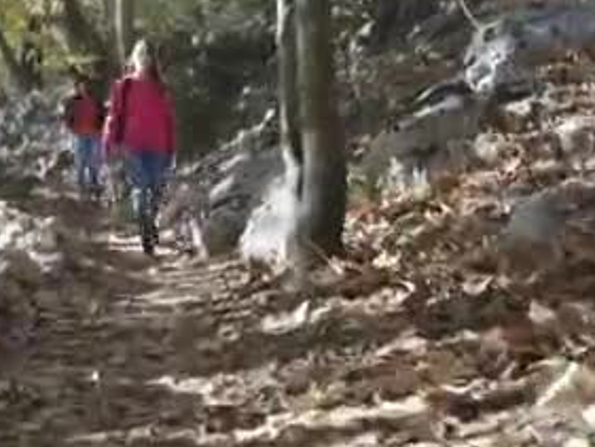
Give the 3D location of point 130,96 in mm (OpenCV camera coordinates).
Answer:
(-1360, -1033, 11131)

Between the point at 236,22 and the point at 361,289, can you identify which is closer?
the point at 361,289

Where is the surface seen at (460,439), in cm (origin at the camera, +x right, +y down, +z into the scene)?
(55, 72, 462)

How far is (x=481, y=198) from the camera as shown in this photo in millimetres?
9227

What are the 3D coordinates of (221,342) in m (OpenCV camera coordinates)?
(-0.40, 0.63, 7.26)

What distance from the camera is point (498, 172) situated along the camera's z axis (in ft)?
32.5

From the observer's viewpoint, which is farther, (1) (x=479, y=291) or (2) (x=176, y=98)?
(2) (x=176, y=98)

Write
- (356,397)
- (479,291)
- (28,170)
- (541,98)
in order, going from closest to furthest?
(356,397), (479,291), (541,98), (28,170)

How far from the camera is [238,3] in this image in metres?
27.1

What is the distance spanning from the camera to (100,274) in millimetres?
10836

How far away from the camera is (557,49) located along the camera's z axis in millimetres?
13432

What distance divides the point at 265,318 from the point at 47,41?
590 inches

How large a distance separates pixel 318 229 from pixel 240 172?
596cm

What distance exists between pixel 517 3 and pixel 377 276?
1042cm

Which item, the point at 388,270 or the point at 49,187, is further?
the point at 49,187

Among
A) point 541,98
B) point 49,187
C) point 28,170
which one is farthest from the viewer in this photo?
point 28,170

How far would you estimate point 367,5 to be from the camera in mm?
22186

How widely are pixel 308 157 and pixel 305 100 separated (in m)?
0.38

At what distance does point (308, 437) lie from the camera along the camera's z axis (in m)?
5.01

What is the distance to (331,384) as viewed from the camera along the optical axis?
5781 millimetres

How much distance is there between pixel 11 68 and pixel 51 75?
2165 millimetres

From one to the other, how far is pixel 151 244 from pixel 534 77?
3813 millimetres

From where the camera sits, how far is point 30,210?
1670cm
